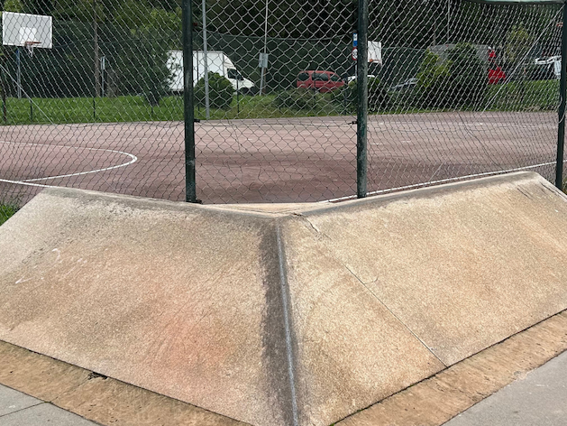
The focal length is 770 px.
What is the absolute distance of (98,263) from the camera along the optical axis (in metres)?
4.36

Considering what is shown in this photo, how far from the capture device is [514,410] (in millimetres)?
3410

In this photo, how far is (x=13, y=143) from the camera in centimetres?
1257

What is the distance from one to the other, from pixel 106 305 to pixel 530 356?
2.23 meters

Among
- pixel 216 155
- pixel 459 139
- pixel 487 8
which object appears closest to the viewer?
pixel 487 8

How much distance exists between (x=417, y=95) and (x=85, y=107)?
11.3ft

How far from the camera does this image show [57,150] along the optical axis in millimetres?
15586

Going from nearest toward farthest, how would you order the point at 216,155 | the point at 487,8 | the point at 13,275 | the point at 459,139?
the point at 13,275
the point at 487,8
the point at 459,139
the point at 216,155

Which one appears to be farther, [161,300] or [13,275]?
[13,275]

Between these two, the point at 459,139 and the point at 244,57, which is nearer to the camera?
the point at 244,57

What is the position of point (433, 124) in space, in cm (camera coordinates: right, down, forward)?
(143, -85, 732)

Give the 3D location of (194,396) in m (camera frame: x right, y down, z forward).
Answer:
(-0.38, 0.79, 3.35)

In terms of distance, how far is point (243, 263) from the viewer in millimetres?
3821

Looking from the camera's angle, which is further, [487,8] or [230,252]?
[487,8]

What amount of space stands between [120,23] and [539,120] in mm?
4120

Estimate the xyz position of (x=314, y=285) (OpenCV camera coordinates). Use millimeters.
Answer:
(148, 347, 3701)

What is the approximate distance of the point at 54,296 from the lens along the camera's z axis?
170 inches

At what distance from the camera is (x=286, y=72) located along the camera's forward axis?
5.55 metres

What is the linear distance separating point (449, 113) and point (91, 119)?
3643 millimetres

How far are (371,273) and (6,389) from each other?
1880 millimetres

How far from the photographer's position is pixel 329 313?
360cm

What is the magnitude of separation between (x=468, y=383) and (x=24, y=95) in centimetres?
632

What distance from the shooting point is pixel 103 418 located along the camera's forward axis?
3.37 metres
